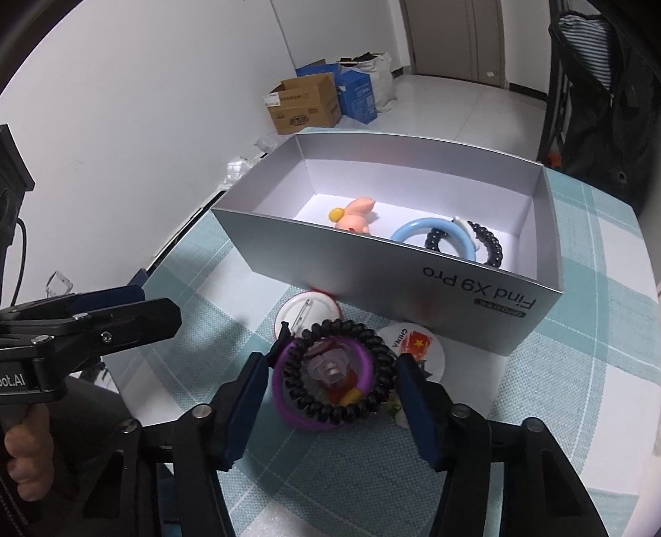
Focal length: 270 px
Please compute the straight-line distance between point (192, 329) and point (347, 357).
A: 10.3 inches B: 4.7 inches C: 22.6 inches D: 49.5 inches
B: 4.7 inches
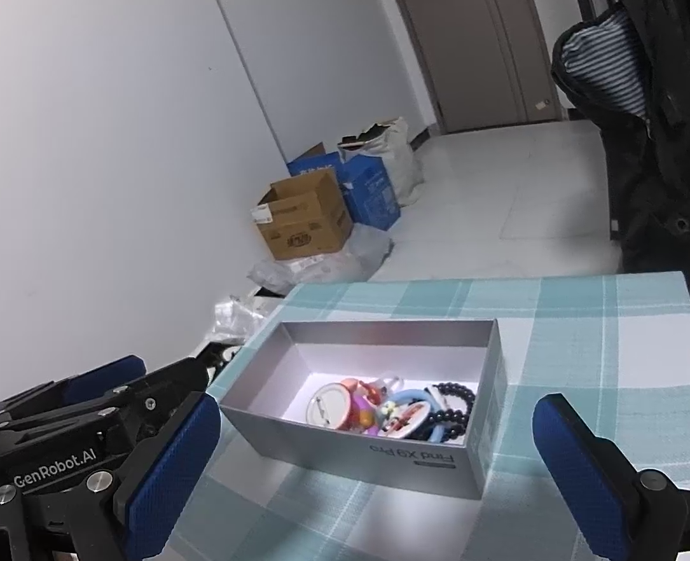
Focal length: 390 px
Please compute the straight-line distance between point (643, 353) and point (637, 257).
A: 5.3 inches B: 11.1 inches
B: 11.1 inches
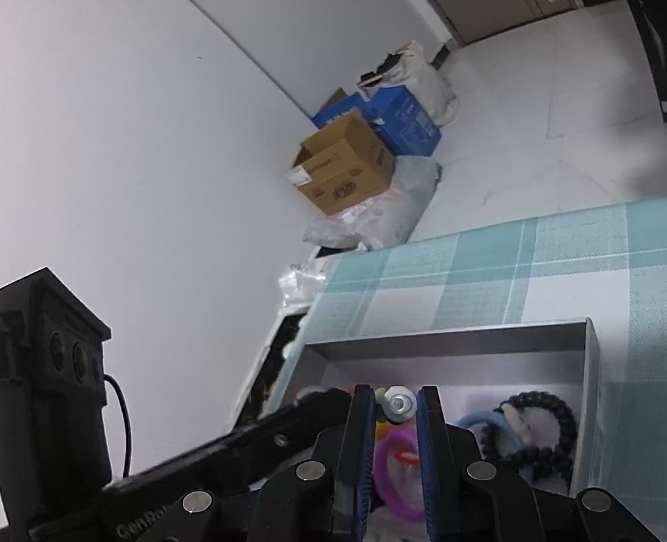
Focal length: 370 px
Please compute the straight-line distance between point (201, 409) and point (654, 406).
A: 42.2 inches B: 11.9 inches C: 22.4 inches
A: 42.2 inches
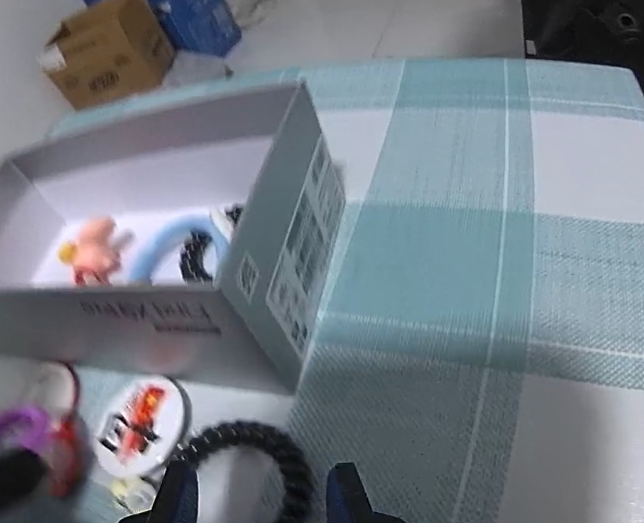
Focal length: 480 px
Please compute the straight-line distance between point (330, 394) and point (36, 475).
A: 4.1 inches B: 2.2 inches
A: 4.1 inches
